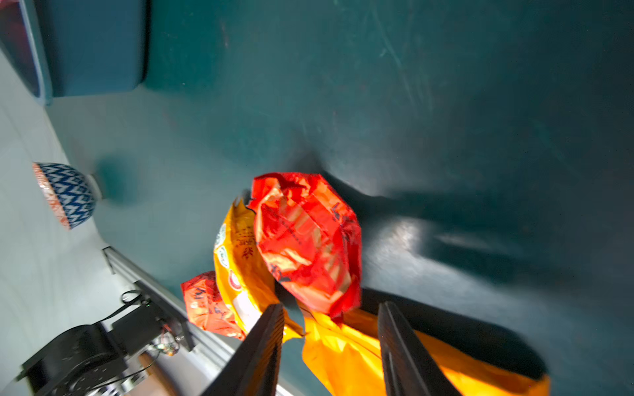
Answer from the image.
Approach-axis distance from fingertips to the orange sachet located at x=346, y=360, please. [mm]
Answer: 17 mm
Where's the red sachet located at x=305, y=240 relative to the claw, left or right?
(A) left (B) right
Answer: A
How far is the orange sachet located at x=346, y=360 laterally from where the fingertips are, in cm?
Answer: right by 1.2 cm
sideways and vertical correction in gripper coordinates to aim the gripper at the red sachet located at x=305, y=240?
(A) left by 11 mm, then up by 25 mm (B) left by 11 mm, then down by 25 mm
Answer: A
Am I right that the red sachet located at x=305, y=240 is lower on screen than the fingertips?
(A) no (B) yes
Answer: A
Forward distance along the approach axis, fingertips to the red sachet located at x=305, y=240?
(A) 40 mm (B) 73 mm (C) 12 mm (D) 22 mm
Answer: D
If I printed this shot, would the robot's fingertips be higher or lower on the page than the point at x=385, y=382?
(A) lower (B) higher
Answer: B
